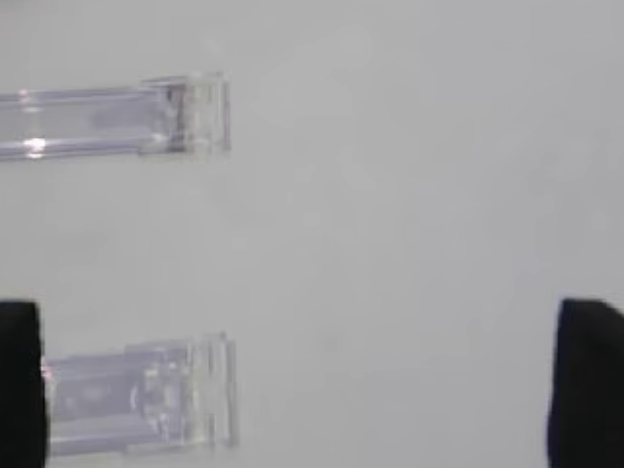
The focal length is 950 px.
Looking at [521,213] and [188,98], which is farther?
[188,98]

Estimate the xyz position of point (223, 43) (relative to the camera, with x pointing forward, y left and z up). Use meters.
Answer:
(0.427, 0.040, 0.086)

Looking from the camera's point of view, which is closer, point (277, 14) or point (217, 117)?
point (217, 117)

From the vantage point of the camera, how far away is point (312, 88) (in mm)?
412

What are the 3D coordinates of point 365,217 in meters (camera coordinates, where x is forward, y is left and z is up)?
(0.376, -0.021, 0.007)

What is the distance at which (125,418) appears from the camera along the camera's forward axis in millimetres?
331

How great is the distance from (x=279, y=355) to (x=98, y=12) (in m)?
0.194

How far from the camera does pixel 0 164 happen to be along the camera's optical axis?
389 millimetres

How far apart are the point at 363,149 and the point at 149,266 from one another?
101mm

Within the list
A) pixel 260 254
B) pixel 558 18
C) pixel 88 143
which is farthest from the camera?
pixel 558 18

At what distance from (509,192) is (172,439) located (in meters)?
0.163

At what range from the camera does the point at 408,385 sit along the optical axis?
0.339 m

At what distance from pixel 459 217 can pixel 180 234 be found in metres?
0.110

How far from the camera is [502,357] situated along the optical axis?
34.4cm

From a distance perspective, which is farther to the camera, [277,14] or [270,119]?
[277,14]

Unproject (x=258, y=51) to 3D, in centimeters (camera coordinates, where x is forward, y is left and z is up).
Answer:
(42.4, 2.4, 8.2)

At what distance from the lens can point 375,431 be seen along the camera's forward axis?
1.080 feet

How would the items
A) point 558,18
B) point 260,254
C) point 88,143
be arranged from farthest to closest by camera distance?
point 558,18, point 88,143, point 260,254

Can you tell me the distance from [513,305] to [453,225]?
0.040 m

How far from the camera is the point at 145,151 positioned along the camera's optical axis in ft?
1.290

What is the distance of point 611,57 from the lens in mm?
423

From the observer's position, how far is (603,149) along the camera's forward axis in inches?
15.56
